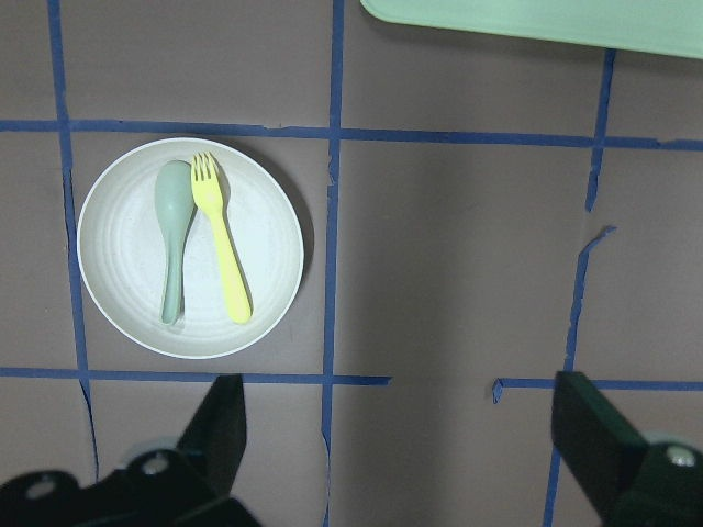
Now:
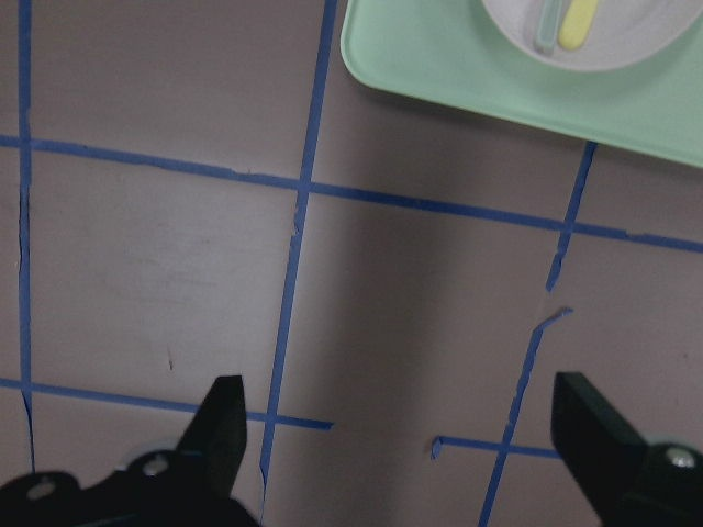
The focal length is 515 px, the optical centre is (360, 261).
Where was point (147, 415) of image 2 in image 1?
hidden
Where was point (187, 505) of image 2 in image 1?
on the gripper
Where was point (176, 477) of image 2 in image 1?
on the gripper
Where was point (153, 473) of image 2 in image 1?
on the gripper
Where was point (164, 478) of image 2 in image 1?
on the gripper
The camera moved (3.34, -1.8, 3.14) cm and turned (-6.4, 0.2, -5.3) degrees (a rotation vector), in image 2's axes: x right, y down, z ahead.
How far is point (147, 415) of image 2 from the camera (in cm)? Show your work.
Match in image 1: hidden, so can't triangulate
Estimated depth ~ 51.9 cm
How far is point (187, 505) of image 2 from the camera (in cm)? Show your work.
Match in image 1: it moves with the camera, so can't triangulate
Estimated depth ~ 8.3 cm
